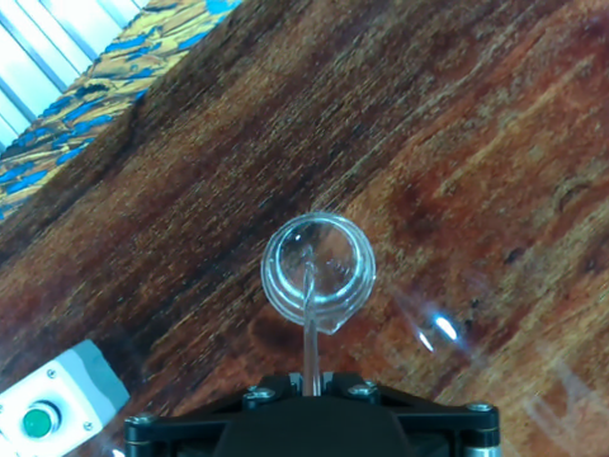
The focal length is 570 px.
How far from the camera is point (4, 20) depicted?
0.53 metres

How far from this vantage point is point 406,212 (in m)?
0.53

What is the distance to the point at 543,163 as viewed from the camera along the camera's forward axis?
0.53 metres

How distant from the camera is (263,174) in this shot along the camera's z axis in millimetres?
533

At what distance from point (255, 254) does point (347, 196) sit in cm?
10.1

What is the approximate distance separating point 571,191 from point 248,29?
331 mm

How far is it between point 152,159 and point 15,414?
244 millimetres

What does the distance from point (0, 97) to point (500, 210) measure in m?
0.47

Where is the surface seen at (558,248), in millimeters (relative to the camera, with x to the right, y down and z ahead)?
(237, 18, 531)

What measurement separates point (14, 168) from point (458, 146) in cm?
40.7

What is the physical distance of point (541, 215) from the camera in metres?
0.53

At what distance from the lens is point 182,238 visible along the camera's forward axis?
0.54 meters

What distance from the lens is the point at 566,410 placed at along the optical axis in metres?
0.54

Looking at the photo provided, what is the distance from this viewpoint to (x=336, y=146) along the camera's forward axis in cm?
53.0

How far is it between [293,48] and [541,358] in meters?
0.37

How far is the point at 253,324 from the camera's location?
1.775 ft

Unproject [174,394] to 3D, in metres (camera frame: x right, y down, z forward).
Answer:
(-0.123, 0.157, 0.546)

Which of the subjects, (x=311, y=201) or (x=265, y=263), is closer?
(x=265, y=263)

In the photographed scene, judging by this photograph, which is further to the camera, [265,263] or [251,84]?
[251,84]

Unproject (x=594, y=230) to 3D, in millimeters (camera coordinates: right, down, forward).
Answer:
(269, 2, 529)
